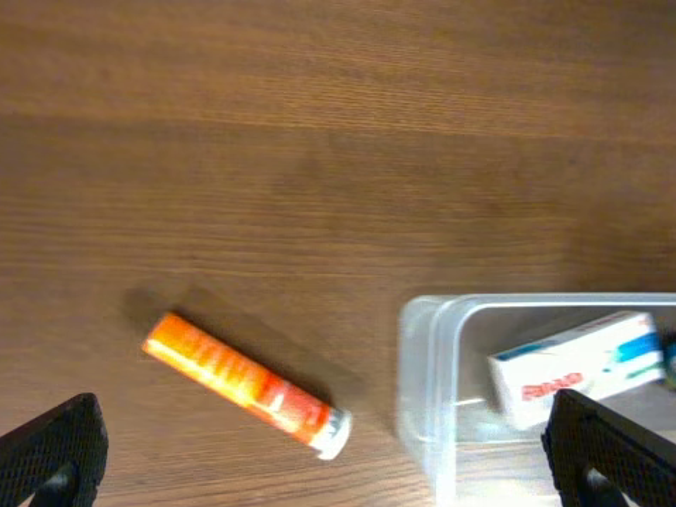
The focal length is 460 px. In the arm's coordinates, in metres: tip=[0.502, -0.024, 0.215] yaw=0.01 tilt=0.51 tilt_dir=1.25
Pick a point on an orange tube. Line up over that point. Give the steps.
Orange tube: pixel (179, 345)
Spot straight below the gripper: (270, 310)
Error right in the picture ≈ -0.057 m
Error up in the picture ≈ -0.019 m
Picture right, in the arm's axes = (cos(yaw), sin(yaw)) = (cos(0.01), sin(0.01)) = (1.000, 0.010)
Picture up, in the arm's axes = (-sin(yaw), cos(yaw)) = (-0.010, 1.000)
Move = error right × picture right + error up × picture up = -0.057 × (1.000, 0.010) + (-0.019) × (-0.010, 1.000) = (-0.057, -0.020) m
New position = tip + move = (0.502, -0.024) + (-0.057, -0.020) = (0.445, -0.044) m
Distance to move = √((-0.057)² + (-0.020)²) = 0.060 m
Lined up before the move (within 0.02 m)? 0.060 ≥ 0.02, so no
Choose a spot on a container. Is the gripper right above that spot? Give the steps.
Container: pixel (480, 458)
Spot straight below the gripper: (270, 310)
Error right in the picture ≈ 0.159 m
Error up in the picture ≈ -0.114 m
Picture right, in the arm's axes = (cos(yaw), sin(yaw)) = (cos(0.01), sin(0.01)) = (1.000, 0.010)
Picture up, in the arm's axes = (-sin(yaw), cos(yaw)) = (-0.010, 1.000)
Move = error right × picture right + error up × picture up = 0.159 × (1.000, 0.010) + (-0.114) × (-0.010, 1.000) = (0.160, -0.112) m
New position = tip + move = (0.502, -0.024) + (0.160, -0.112) = (0.662, -0.136) m
Distance to move = √(0.160² + (-0.112)²) = 0.195 m
Lined up (within 0.02 m)? 0.195 ≥ 0.02, so no
